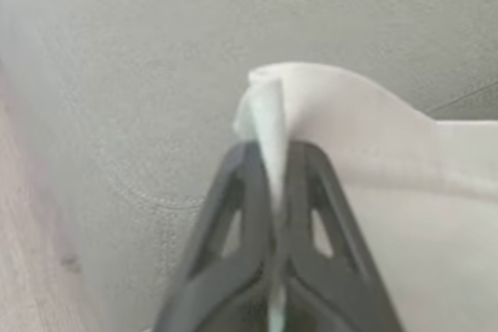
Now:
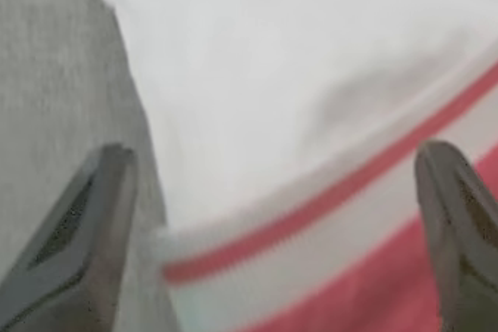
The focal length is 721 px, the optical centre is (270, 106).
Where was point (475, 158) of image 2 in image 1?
out of view
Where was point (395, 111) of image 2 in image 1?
out of view
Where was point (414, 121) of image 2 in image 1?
out of view
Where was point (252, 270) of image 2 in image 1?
out of view
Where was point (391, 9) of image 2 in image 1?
out of view
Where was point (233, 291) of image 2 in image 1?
out of view
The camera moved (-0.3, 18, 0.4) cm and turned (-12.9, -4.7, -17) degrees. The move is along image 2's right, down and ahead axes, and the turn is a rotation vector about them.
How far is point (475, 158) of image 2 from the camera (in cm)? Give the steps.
Match in image 1: out of view, so can't triangulate
Depth ~ 13.4 cm
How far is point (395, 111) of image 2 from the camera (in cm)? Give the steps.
Match in image 1: out of view, so can't triangulate
Depth ~ 13.7 cm
